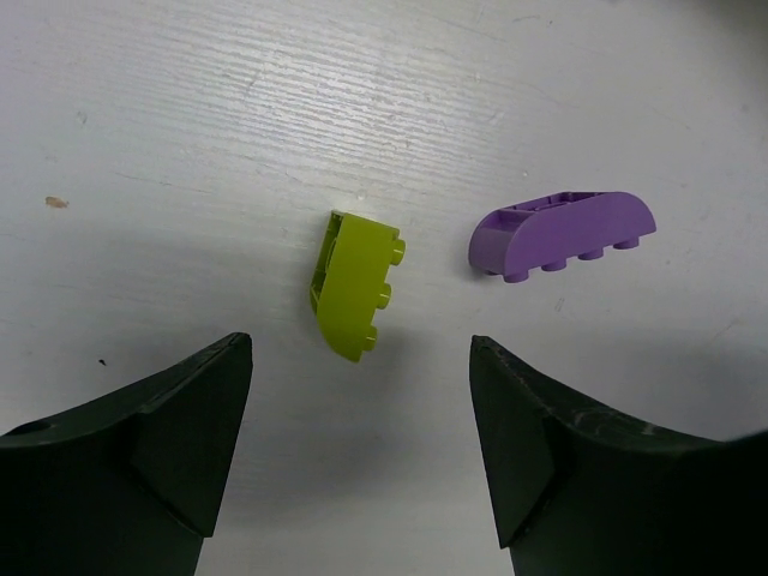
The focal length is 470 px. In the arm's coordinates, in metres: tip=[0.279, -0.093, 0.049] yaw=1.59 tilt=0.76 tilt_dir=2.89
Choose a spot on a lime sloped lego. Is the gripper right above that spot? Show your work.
Lime sloped lego: pixel (354, 285)
Spot straight below the gripper: (352, 338)
Error right in the image ≈ 0.000 m
Error up in the image ≈ 0.018 m
Image right, in the arm's axes = (cos(yaw), sin(yaw)) = (cos(1.59), sin(1.59)) = (-0.019, 1.000)
Image up, in the arm's axes = (-sin(yaw), cos(yaw)) = (-1.000, -0.019)
Move = error right * image right + error up * image up = 0.000 * (-0.019, 1.000) + 0.018 * (-1.000, -0.019) = (-0.018, 0.000) m
Target = tip + move = (0.279, -0.093) + (-0.018, 0.000) = (0.261, -0.093) m
Distance to move = sqrt((-0.018)^2 + 0.000^2) = 0.018 m
Lined up (within 0.02 m)? 0.018 < 0.02, so yes
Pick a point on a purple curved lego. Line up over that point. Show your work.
Purple curved lego: pixel (562, 232)
Spot straight below the gripper: (352, 338)
Error right in the image ≈ 0.075 m
Error up in the image ≈ 0.036 m
Image right, in the arm's axes = (cos(yaw), sin(yaw)) = (cos(1.59), sin(1.59)) = (-0.019, 1.000)
Image up, in the arm's axes = (-sin(yaw), cos(yaw)) = (-1.000, -0.019)
Move = error right * image right + error up * image up = 0.075 * (-0.019, 1.000) + 0.036 * (-1.000, -0.019) = (-0.037, 0.074) m
Target = tip + move = (0.279, -0.093) + (-0.037, 0.074) = (0.242, -0.019) m
Distance to move = sqrt((-0.037)^2 + 0.074^2) = 0.083 m
Lined up before moving (within 0.02 m)? 0.083 >= 0.02, so no
